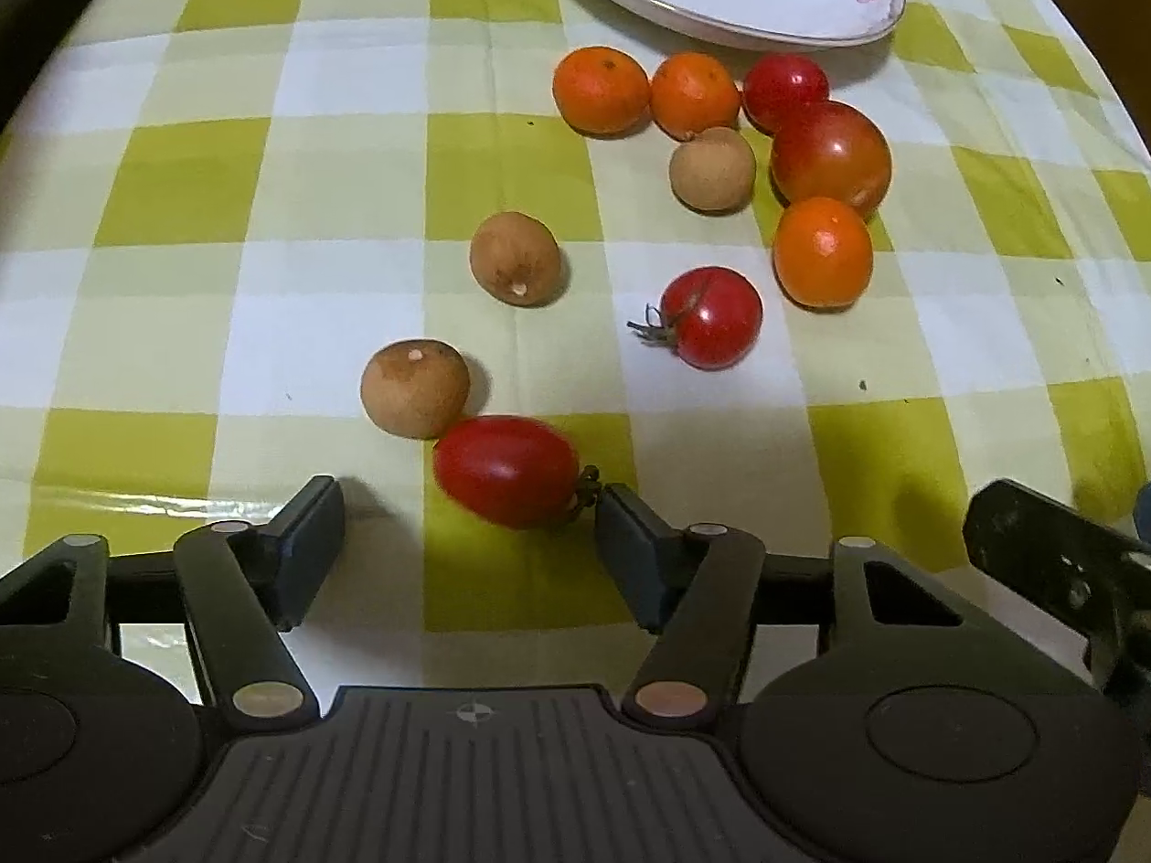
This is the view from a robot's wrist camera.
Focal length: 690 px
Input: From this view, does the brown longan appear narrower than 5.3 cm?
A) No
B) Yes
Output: B
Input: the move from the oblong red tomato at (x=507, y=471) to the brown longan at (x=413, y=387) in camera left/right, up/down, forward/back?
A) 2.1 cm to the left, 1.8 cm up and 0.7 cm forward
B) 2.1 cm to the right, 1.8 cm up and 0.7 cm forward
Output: A
